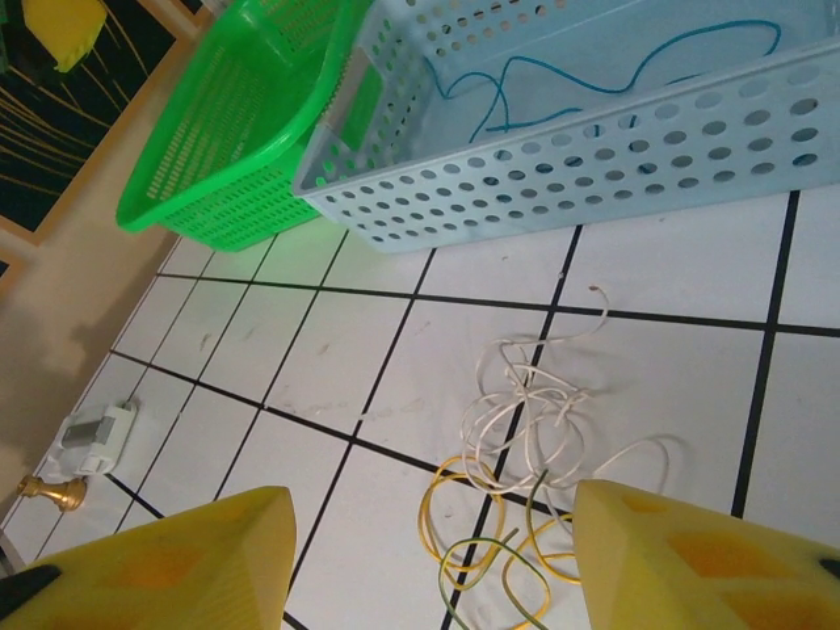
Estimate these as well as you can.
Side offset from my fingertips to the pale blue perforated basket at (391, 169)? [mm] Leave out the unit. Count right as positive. -18
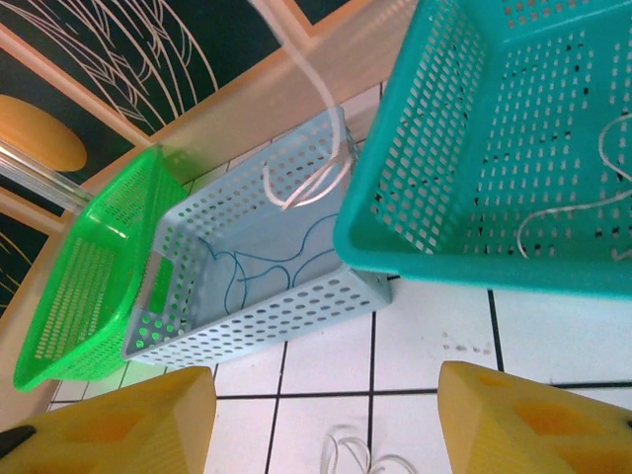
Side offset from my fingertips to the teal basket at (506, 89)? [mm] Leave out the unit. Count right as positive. 183
